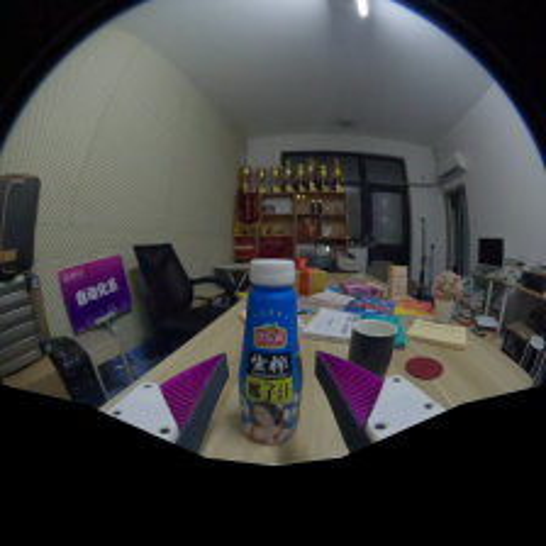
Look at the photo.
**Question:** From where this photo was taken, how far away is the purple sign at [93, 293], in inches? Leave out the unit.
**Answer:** 37.2

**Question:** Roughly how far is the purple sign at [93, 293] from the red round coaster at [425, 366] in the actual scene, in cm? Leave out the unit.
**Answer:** 155.7

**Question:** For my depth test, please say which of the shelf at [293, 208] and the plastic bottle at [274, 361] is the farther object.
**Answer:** shelf

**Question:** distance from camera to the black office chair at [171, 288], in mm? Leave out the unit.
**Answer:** 1409

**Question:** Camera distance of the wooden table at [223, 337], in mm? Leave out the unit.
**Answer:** 509

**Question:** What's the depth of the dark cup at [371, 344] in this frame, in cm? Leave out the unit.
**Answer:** 28.6

